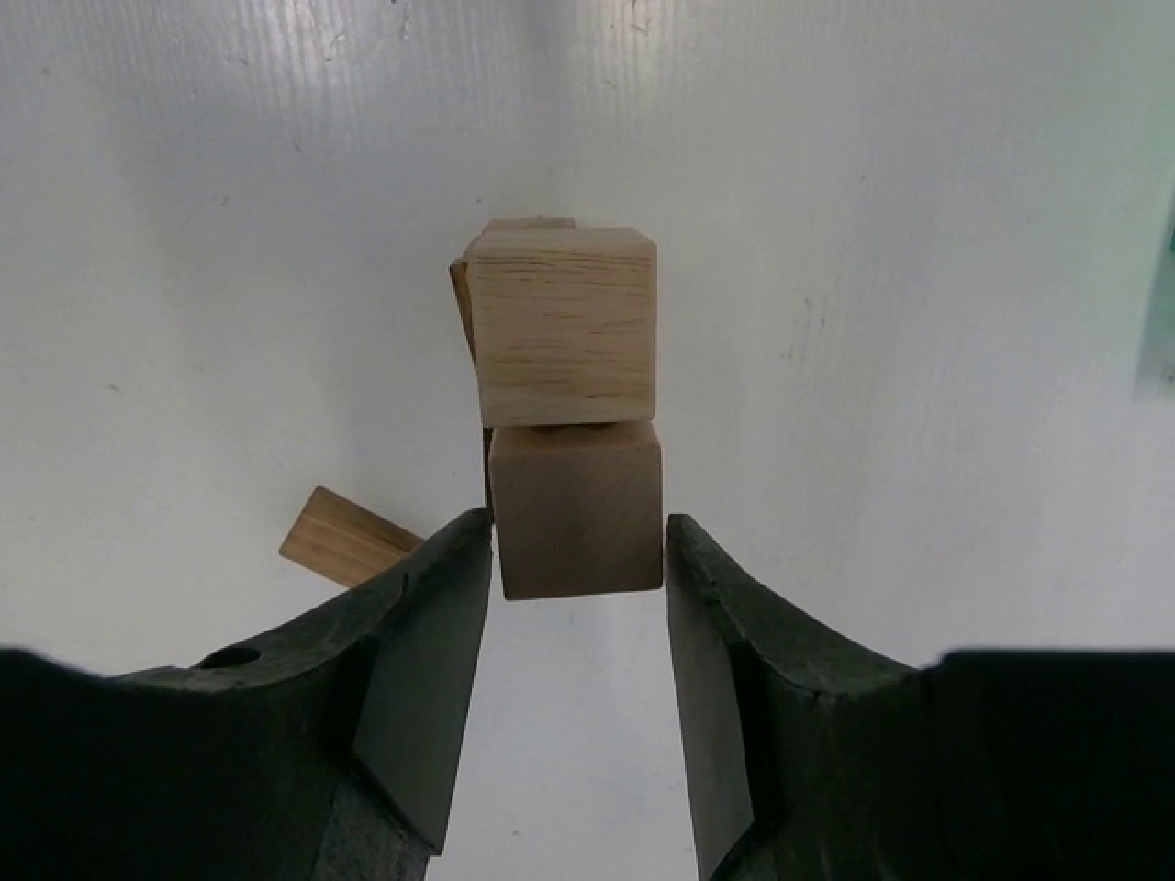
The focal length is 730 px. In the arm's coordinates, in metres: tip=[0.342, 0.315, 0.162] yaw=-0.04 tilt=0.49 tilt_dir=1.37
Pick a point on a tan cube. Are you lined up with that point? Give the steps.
Tan cube: pixel (577, 490)
Spot straight below the gripper: (576, 526)
Offset right in the picture ≈ -0.001 m
Offset up in the picture ≈ 0.015 m
Picture right, in the arm's axes = (cos(yaw), sin(yaw)) = (cos(-0.04), sin(-0.04)) = (0.999, -0.040)
Picture up, in the arm's axes = (-sin(yaw), cos(yaw)) = (0.040, 0.999)
Move = offset right × picture right + offset up × picture up = -0.001 × (0.999, -0.040) + 0.015 × (0.040, 0.999) = (0.000, 0.015) m
Target = tip + move = (0.342, 0.315) + (0.000, 0.015) = (0.342, 0.330) m
Length of the move = √(0.000² + 0.015²) = 0.015 m
Lined up (within 0.02 m)? 0.015 < 0.02, so yes
